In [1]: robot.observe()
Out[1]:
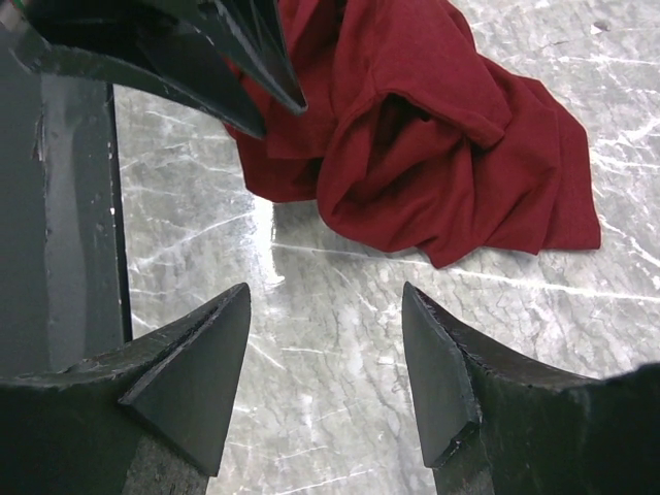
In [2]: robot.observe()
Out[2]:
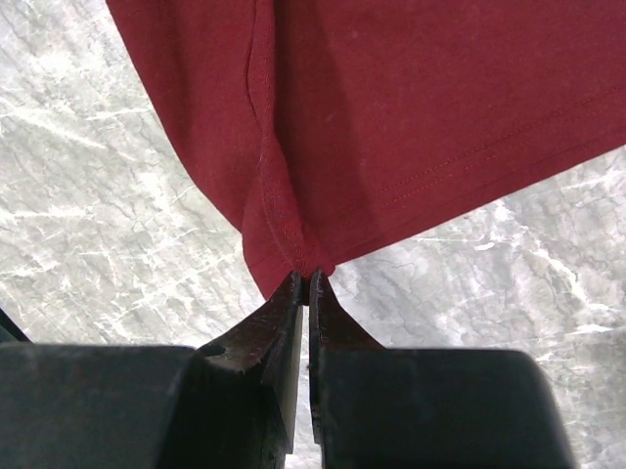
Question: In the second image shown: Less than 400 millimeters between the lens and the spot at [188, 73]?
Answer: yes

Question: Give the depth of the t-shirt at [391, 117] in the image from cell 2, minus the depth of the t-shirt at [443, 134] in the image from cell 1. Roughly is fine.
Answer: -85 millimeters

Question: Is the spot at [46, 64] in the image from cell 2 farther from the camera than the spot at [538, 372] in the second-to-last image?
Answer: yes

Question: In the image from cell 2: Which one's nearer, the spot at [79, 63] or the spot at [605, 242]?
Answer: the spot at [79, 63]

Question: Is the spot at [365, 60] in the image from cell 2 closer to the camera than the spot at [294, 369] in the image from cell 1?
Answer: yes

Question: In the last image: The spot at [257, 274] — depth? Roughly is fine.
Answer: ~217 millimeters

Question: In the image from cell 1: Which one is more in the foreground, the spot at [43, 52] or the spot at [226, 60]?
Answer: the spot at [43, 52]

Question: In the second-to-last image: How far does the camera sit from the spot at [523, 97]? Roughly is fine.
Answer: ~284 millimeters

